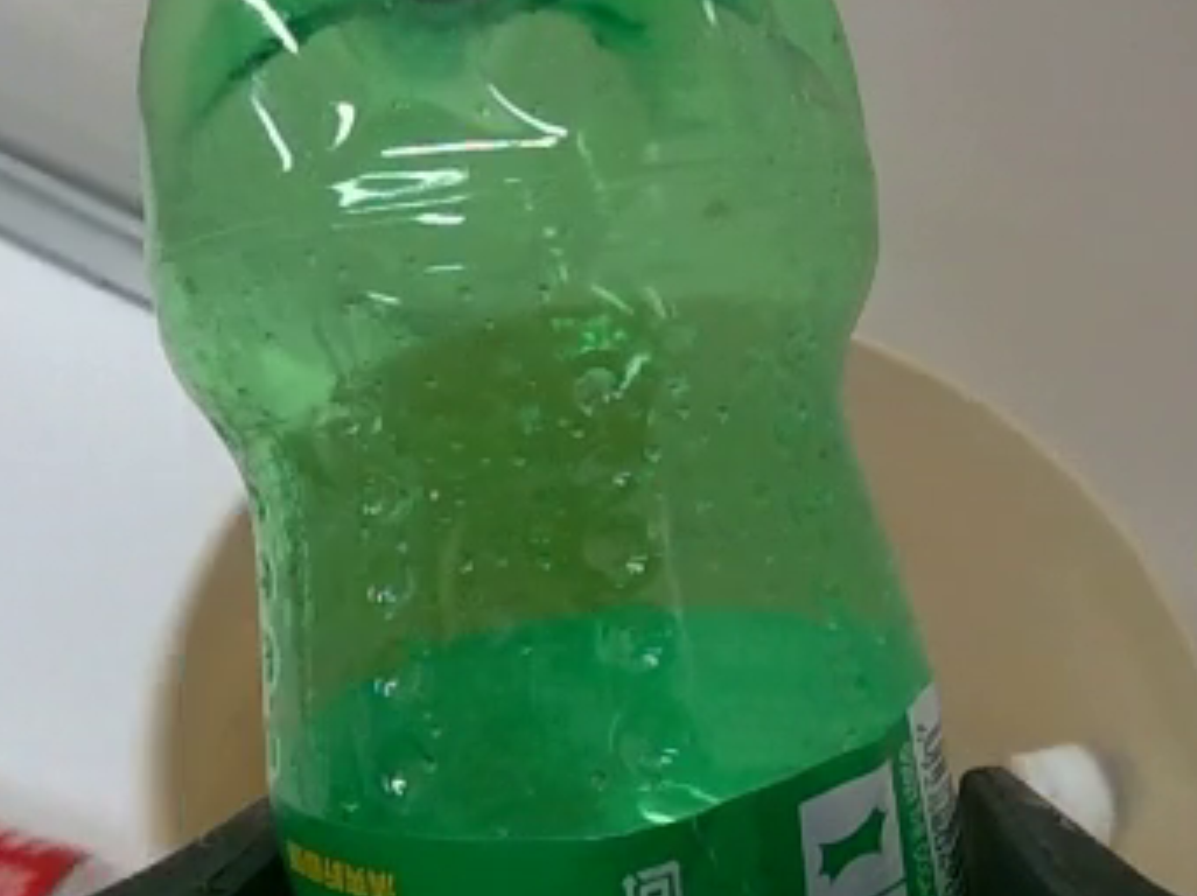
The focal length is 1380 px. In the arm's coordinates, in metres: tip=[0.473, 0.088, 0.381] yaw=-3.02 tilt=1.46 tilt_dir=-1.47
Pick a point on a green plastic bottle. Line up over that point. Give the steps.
Green plastic bottle: pixel (568, 593)
Where the gripper would land: (666, 792)
Gap right in the image ≈ -0.014 m
Gap up in the image ≈ -0.007 m (as if seen from straight overhead; perspective puts the point's pixel above the landing spot)
Image right, in the arm's axes = (cos(yaw), sin(yaw)) = (cos(-3.02), sin(-3.02)) = (-0.993, -0.121)
Image up, in the arm's axes = (-sin(yaw), cos(yaw)) = (0.121, -0.993)
Move = gap right * image right + gap up * image up = -0.014 * (-0.993, -0.121) + (-0.007) * (0.121, -0.993) = (0.013, 0.009) m
New position = tip + move = (0.473, 0.088) + (0.013, 0.009) = (0.486, 0.097) m
Length of the move = sqrt(0.013^2 + 0.009^2) = 0.016 m
Already lined up (within 0.02 m)? 0.016 < 0.02, so yes
